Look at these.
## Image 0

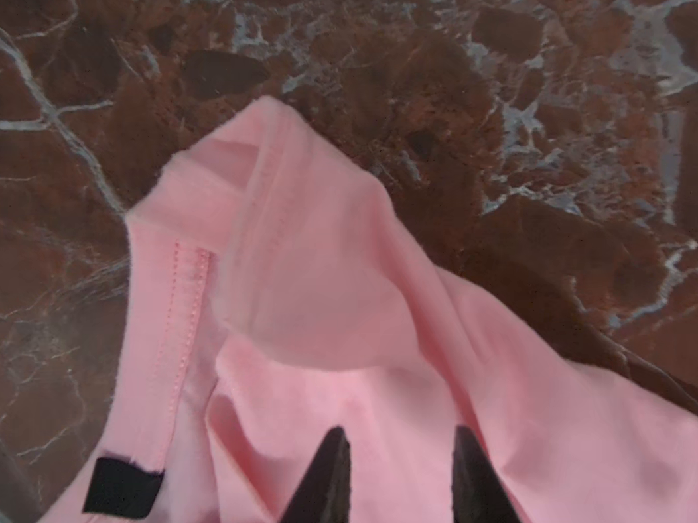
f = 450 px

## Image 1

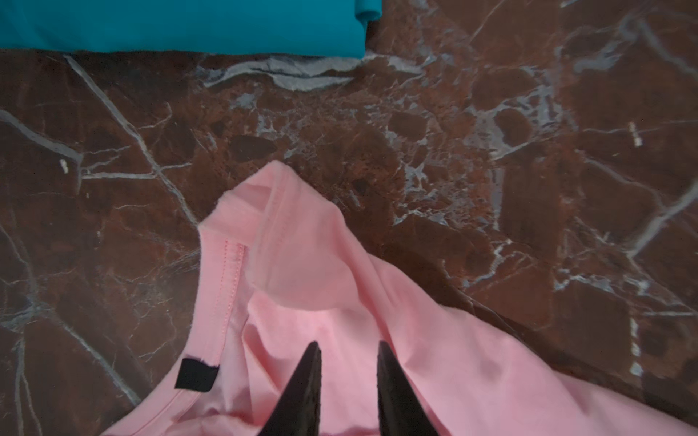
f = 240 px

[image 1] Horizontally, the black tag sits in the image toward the left.
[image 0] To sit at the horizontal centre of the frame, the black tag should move right.
